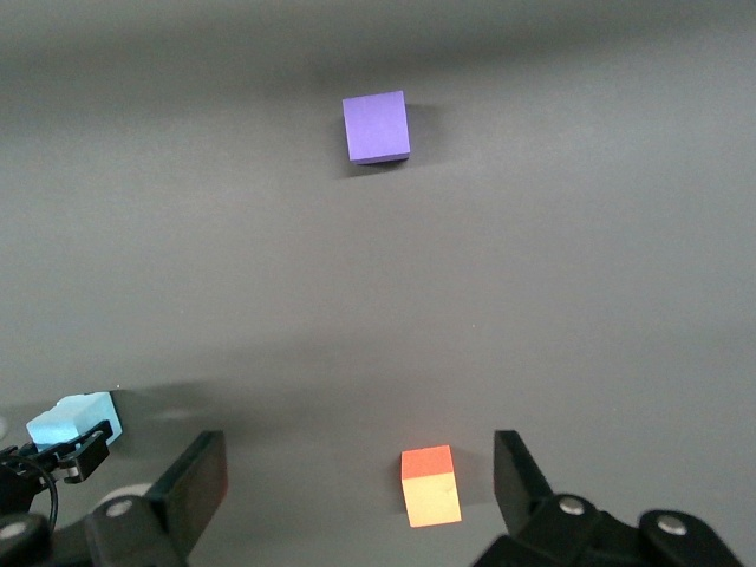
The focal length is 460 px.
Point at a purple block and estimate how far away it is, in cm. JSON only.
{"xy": [373, 117], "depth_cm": 45.8}
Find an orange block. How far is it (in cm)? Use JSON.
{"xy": [429, 483], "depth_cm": 52.7}
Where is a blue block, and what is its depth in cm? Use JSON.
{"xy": [79, 412], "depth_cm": 52.7}
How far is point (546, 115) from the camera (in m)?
0.499
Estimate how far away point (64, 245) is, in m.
0.555
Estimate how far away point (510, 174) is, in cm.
51.2
